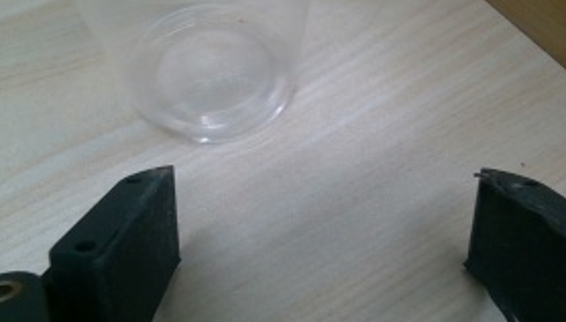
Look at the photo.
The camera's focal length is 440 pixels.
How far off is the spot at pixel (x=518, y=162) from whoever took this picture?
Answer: 117 millimetres.
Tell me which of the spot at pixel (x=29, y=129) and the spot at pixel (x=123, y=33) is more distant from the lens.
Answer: The spot at pixel (x=29, y=129).
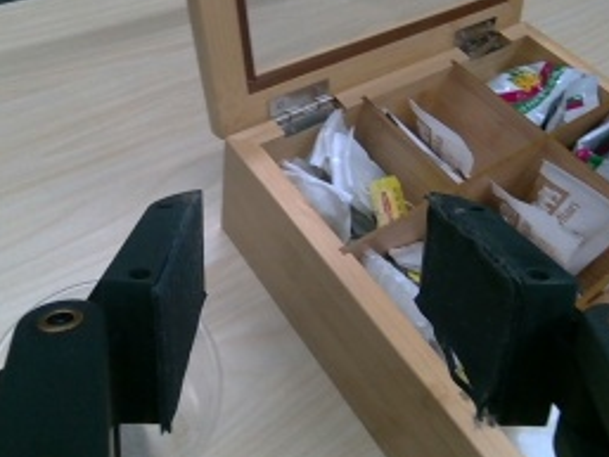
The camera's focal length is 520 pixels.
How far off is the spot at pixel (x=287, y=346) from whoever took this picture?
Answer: 267 millimetres.
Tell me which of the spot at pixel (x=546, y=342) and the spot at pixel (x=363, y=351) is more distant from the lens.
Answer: The spot at pixel (x=363, y=351).
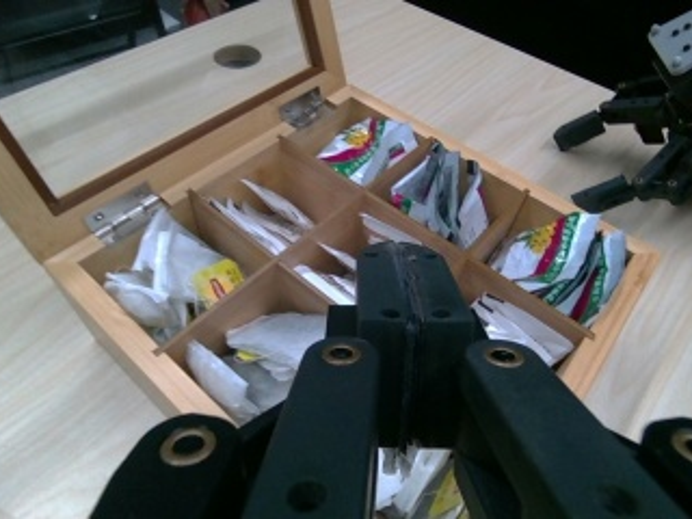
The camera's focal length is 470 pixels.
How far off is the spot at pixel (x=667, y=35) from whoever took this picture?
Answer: 316 millimetres.
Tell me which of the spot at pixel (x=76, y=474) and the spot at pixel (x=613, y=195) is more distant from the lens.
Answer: The spot at pixel (x=613, y=195).
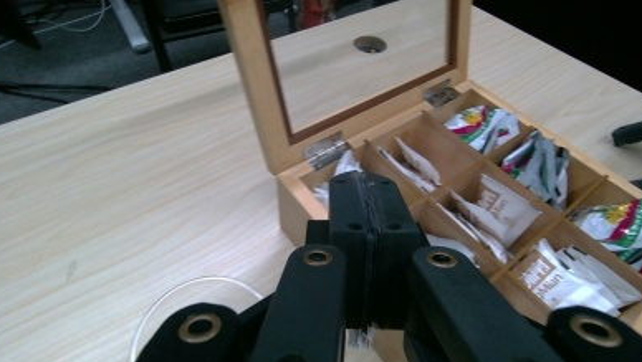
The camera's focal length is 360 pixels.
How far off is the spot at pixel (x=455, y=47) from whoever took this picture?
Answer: 338 millimetres.
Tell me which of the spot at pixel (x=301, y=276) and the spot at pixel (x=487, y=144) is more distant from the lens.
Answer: The spot at pixel (x=487, y=144).
